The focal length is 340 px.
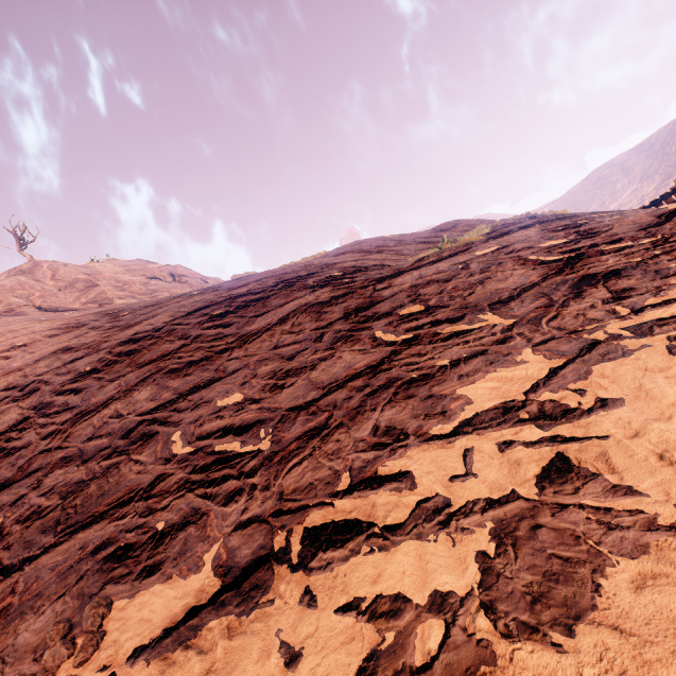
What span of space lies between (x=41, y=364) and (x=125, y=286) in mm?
18987

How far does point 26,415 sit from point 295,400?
19.5 ft

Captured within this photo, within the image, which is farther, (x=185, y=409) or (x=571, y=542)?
(x=185, y=409)

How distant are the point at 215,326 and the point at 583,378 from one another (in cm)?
671

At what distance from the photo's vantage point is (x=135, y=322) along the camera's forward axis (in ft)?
31.2

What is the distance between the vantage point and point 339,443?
298cm

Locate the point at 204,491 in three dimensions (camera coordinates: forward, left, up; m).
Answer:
(3.09, 1.22, -1.40)

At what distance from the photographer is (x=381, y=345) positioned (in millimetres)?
4616

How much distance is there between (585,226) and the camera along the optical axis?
6.47 m

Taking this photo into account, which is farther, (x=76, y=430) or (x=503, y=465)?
(x=76, y=430)

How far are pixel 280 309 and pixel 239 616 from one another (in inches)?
230

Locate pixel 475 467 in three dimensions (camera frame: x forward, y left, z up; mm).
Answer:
(2117, -860, -809)

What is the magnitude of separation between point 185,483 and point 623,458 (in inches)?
136

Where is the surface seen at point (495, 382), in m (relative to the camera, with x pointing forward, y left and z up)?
(2.89, -1.34, -0.38)

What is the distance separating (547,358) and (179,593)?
3.28 meters

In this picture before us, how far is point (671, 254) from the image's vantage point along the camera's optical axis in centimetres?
407

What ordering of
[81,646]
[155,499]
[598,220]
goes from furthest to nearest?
1. [598,220]
2. [155,499]
3. [81,646]

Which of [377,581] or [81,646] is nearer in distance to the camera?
[377,581]

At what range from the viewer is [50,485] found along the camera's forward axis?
427cm

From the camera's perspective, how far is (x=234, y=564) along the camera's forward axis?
2209mm

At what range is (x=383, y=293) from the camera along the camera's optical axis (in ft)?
20.8

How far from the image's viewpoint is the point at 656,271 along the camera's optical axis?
3745mm

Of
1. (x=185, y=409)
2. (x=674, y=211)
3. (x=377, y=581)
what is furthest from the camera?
(x=674, y=211)
